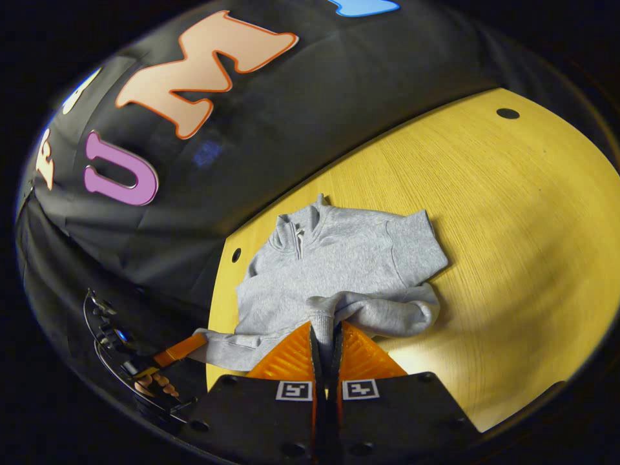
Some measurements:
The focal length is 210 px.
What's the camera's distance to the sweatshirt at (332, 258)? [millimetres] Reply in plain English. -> Relative to the camera, the sweatshirt at (332, 258) sits at a depth of 328 millimetres.
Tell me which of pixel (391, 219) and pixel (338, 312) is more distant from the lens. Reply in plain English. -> From the camera's viewpoint, the farther of pixel (391, 219) and pixel (338, 312) is pixel (391, 219).
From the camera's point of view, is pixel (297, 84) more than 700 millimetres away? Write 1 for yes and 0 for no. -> 0
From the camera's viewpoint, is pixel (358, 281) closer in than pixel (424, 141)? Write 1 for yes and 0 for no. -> 1
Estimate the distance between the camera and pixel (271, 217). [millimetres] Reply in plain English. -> The depth of pixel (271, 217) is 598 millimetres.
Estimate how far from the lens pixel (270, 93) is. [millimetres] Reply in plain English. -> Judging by eye, pixel (270, 93) is 305 millimetres from the camera.
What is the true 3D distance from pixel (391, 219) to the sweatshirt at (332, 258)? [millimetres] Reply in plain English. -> From pixel (391, 219) to the sweatshirt at (332, 258) it is 116 millimetres.
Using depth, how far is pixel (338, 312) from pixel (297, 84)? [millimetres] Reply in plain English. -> Going straight from pixel (338, 312) to pixel (297, 84) covers 412 millimetres.
